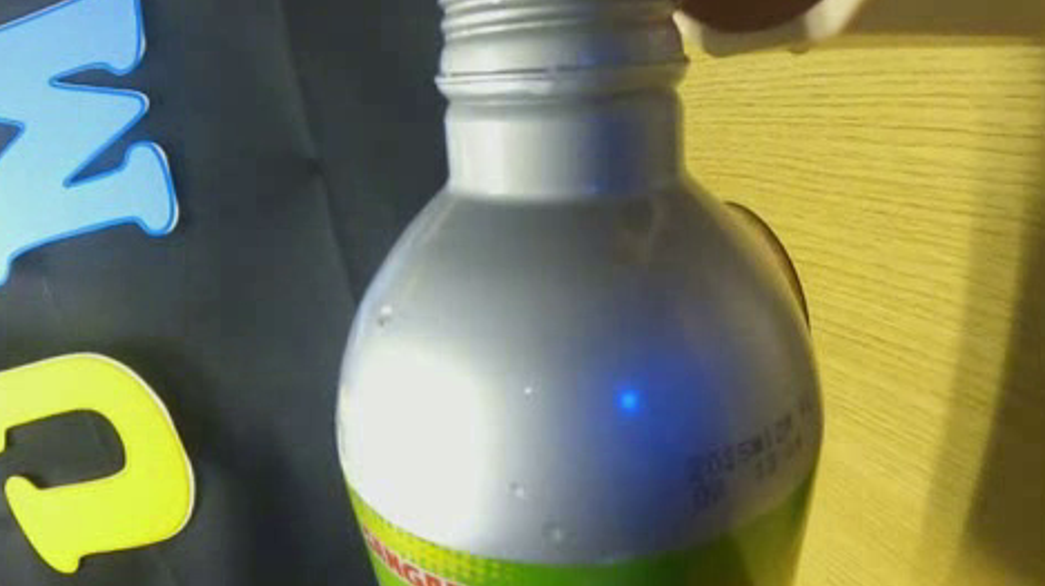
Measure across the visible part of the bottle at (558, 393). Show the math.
Physical size ≈ 6.0 cm
Opposite edges: (347, 350), (818, 446)
Size in the image = √((818 - 347)² + (446 - 350)²) = 481 px
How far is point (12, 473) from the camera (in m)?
0.653
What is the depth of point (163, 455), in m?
0.715
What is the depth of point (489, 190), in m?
0.082
